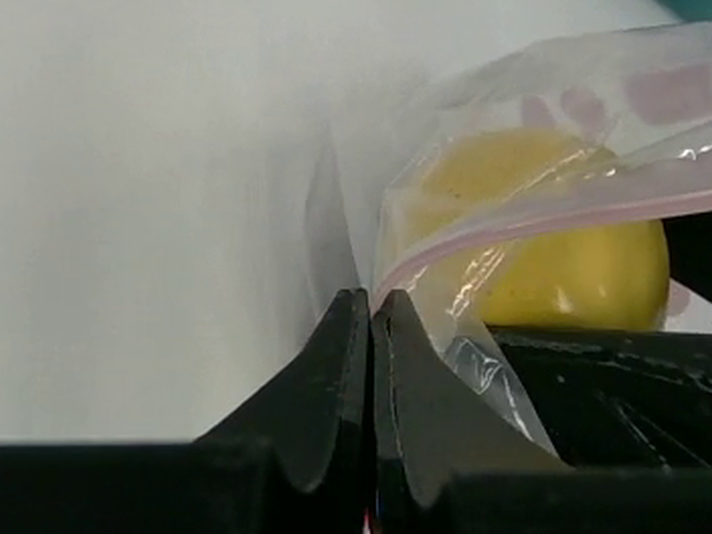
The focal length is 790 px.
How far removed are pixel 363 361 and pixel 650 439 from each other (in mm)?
74

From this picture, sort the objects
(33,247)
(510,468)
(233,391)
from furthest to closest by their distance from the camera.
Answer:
1. (233,391)
2. (33,247)
3. (510,468)

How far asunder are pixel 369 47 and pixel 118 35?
0.441ft

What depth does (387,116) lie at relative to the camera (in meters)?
0.42

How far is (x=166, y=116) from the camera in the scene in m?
0.37

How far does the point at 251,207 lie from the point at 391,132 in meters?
0.09

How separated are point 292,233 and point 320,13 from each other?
12.6 centimetres

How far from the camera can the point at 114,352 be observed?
0.34 metres

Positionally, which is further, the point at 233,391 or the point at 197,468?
the point at 233,391

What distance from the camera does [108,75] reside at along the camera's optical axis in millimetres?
366

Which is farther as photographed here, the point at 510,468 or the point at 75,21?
the point at 75,21

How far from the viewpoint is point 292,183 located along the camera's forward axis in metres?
0.39

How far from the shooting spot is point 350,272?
15.63 inches

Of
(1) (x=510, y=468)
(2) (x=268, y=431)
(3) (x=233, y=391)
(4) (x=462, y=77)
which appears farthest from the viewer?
(4) (x=462, y=77)

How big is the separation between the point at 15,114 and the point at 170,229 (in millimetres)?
85

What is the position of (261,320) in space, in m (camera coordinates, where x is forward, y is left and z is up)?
(0.373, 0.044, -0.024)

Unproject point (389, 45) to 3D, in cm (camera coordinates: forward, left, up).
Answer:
(43.5, -1.9, 12.4)

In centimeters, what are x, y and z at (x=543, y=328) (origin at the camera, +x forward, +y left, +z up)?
(17.0, -4.0, -1.3)

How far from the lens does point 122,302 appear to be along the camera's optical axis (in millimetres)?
349

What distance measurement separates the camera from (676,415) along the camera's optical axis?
5.75 inches

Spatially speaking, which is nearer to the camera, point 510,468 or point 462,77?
point 510,468

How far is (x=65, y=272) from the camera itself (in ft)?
1.12
